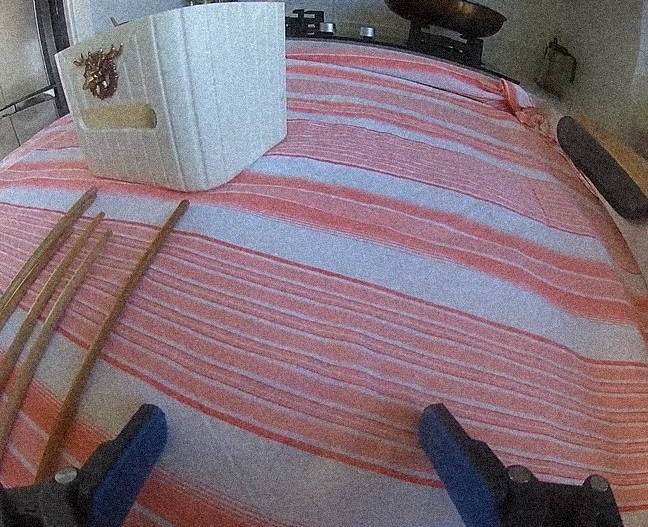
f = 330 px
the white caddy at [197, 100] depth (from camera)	161 mm
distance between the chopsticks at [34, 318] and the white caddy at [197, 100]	152 mm
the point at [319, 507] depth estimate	82 mm
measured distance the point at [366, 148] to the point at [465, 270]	141 mm
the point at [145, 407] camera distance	88 mm
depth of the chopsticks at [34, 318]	119 mm
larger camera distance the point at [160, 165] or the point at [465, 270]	The point at [160, 165]
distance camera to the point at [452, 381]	118 mm
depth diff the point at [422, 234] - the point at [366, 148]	-75 mm
